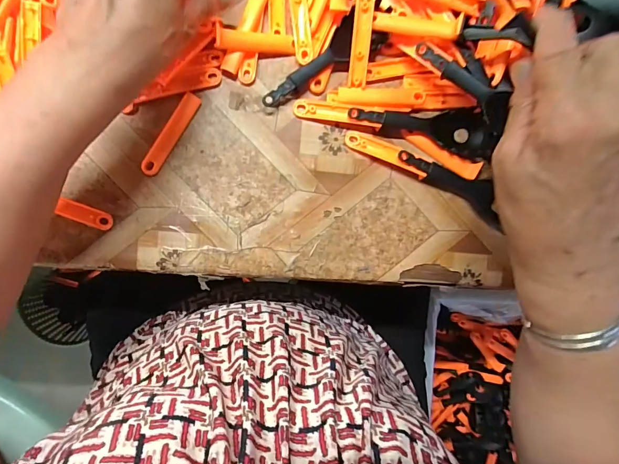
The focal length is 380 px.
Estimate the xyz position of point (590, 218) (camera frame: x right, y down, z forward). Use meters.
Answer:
(0.156, -0.007, 0.227)

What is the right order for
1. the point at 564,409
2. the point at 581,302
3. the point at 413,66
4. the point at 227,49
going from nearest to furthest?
the point at 581,302 → the point at 564,409 → the point at 227,49 → the point at 413,66

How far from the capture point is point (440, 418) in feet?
2.422

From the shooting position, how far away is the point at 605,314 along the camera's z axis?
251 mm

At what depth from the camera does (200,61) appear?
1.036ft

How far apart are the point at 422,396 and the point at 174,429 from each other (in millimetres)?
427

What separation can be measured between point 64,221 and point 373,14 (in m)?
0.304

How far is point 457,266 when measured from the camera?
0.355 meters

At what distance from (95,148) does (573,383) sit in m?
0.399

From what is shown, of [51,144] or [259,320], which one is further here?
[259,320]

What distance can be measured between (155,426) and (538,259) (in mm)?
251

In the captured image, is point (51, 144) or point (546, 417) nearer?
point (51, 144)

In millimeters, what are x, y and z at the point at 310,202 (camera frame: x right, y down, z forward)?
(-1, -24, 333)

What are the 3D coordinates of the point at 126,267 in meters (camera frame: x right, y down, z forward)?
(-0.156, 0.030, 0.303)

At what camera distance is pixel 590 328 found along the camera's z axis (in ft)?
0.823

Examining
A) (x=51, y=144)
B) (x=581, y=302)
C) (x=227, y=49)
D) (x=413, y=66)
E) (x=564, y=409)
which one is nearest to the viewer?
(x=51, y=144)

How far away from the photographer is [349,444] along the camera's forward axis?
21.2cm

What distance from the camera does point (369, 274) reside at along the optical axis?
13.37 inches

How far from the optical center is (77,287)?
35.94 inches

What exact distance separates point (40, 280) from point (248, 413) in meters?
0.973

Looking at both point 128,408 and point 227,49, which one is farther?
point 227,49

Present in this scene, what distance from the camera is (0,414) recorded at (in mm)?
457

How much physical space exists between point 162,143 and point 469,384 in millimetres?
608
